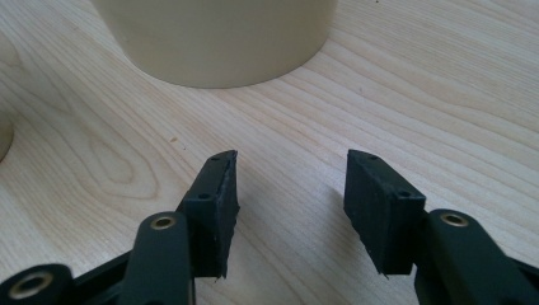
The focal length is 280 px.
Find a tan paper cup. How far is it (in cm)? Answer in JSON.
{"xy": [205, 43], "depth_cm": 11.9}
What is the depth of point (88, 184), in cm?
11.4
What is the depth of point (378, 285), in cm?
9.5
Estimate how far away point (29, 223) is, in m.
0.106
